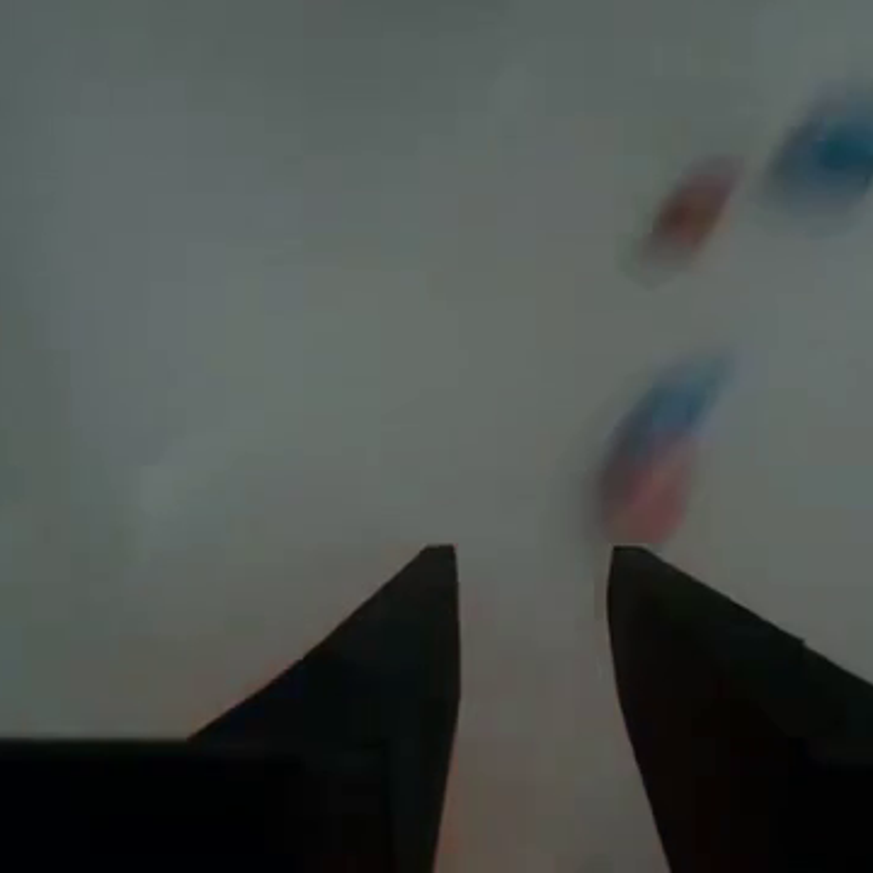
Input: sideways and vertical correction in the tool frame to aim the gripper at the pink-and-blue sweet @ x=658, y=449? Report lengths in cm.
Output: right by 5.6 cm, then down by 4.2 cm
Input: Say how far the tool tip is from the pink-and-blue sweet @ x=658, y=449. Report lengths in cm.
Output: 17.3 cm
